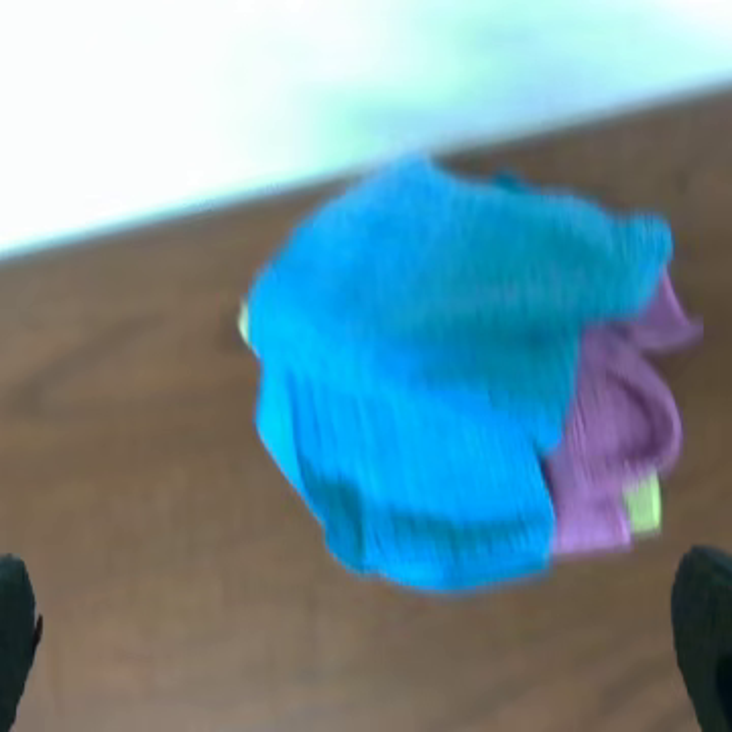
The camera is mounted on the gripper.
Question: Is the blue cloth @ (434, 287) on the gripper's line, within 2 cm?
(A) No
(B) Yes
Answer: A

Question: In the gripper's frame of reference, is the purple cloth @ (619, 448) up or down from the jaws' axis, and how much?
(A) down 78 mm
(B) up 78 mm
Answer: A

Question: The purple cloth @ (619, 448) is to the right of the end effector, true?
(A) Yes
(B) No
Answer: A

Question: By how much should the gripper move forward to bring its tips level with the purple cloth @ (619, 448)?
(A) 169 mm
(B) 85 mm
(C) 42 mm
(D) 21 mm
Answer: A

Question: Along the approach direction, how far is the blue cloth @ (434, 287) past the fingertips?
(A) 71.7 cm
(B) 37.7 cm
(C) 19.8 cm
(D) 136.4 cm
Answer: C

